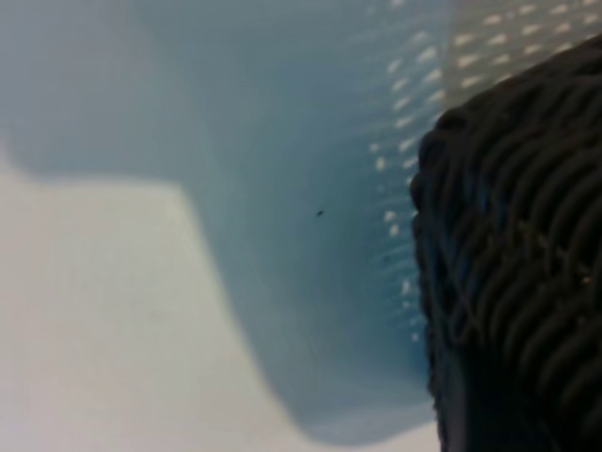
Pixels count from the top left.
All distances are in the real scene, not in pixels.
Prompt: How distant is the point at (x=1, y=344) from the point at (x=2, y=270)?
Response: 1.1 inches

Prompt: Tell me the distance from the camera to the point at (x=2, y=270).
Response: 5.6 inches

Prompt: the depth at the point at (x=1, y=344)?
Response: 6.1 inches

